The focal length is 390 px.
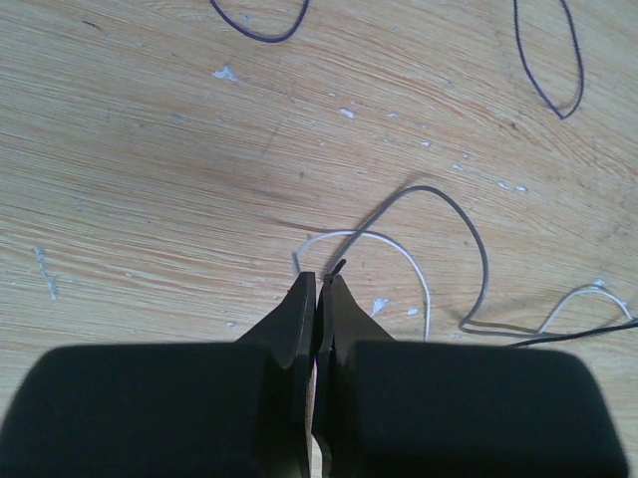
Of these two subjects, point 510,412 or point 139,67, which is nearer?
point 510,412

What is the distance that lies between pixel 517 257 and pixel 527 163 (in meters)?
0.063

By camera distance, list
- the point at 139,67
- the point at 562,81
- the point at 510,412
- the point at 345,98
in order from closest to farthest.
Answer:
the point at 510,412 → the point at 139,67 → the point at 345,98 → the point at 562,81

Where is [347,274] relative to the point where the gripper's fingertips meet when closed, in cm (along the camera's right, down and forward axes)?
(2.2, 0.2, 7.7)

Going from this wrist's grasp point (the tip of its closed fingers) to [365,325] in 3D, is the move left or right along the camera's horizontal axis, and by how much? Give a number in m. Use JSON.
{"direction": "right", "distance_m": 0.017}

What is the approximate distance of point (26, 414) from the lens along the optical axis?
0.103 ft

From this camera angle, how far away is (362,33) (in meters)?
0.212

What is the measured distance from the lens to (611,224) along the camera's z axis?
288mm

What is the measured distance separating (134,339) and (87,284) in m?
0.035

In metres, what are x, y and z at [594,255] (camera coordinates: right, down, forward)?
(0.204, 0.012, 0.287)

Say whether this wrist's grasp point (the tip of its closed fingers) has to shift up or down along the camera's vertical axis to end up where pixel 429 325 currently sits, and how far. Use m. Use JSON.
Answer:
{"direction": "down", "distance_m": 0.036}

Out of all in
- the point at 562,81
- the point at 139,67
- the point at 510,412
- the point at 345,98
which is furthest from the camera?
the point at 562,81

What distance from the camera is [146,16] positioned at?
0.179 m

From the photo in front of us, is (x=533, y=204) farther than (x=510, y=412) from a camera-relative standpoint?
Yes

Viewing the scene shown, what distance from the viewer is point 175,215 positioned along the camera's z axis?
0.194m

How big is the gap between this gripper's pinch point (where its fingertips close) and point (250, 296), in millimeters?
69

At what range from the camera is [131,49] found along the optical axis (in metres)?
0.179

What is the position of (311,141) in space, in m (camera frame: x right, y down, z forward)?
(-0.004, -0.053, 0.211)

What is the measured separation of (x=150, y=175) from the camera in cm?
18.8

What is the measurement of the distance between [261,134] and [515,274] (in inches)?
7.58

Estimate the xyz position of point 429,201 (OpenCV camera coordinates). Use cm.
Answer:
(6.7, -2.3, 23.7)

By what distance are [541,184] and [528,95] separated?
6.0 centimetres

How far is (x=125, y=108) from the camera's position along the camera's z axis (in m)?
0.181

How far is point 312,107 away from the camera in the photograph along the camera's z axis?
0.208 meters

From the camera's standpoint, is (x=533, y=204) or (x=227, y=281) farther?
(x=533, y=204)

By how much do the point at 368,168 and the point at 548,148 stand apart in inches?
5.29

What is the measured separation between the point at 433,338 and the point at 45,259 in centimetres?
21.9
